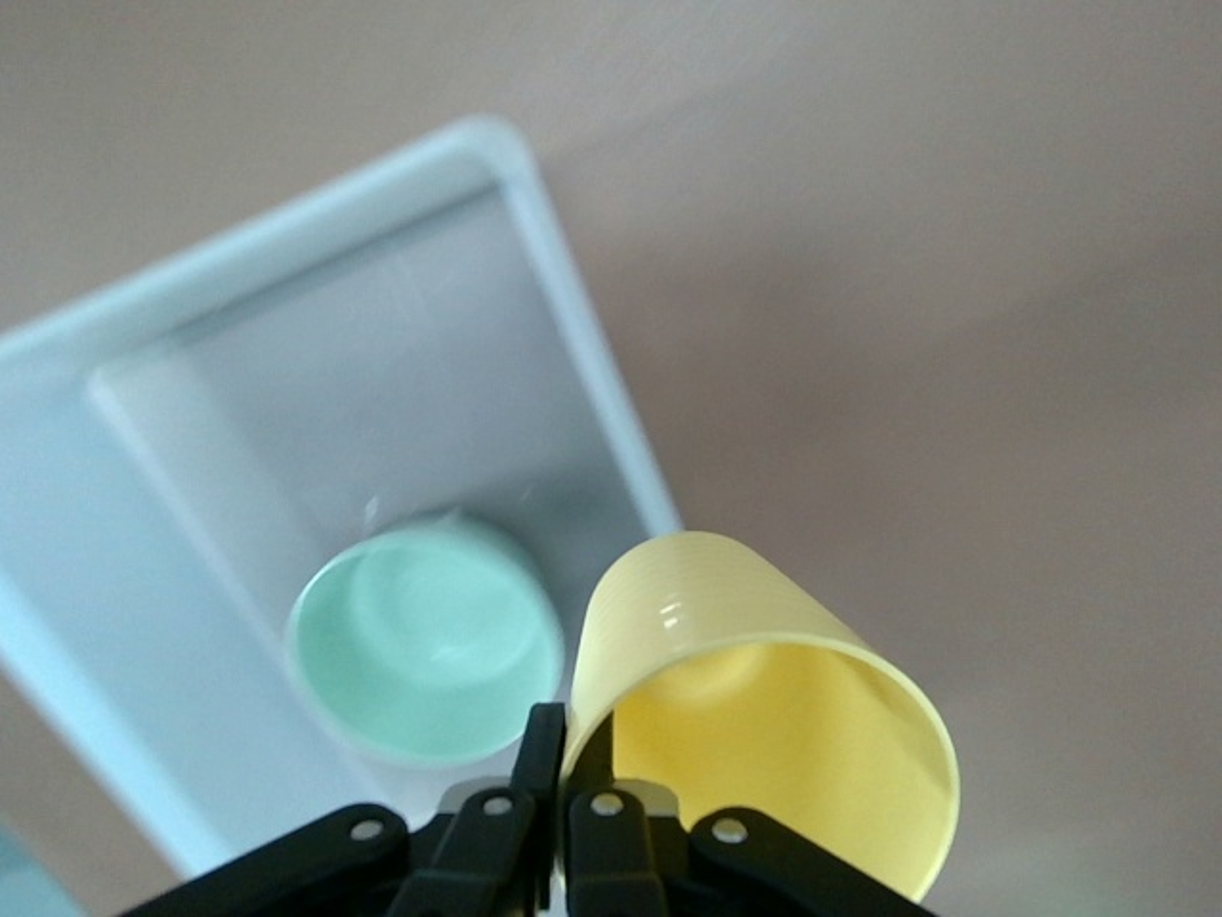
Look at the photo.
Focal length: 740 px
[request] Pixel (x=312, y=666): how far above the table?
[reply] 3.0cm
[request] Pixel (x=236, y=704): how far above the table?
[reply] 0.0cm
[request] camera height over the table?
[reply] 32.7cm
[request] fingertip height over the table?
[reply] 19.5cm
